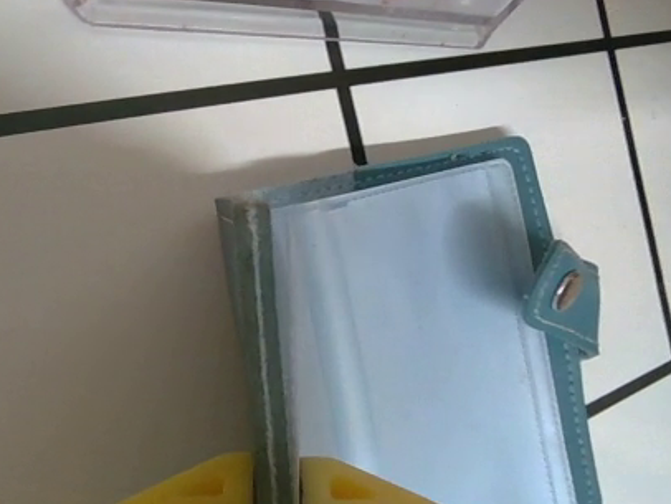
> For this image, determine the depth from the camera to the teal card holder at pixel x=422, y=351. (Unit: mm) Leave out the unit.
148
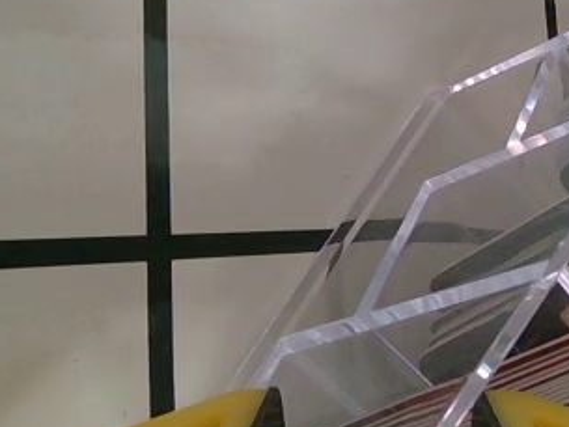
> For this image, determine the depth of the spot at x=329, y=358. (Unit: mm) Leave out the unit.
113
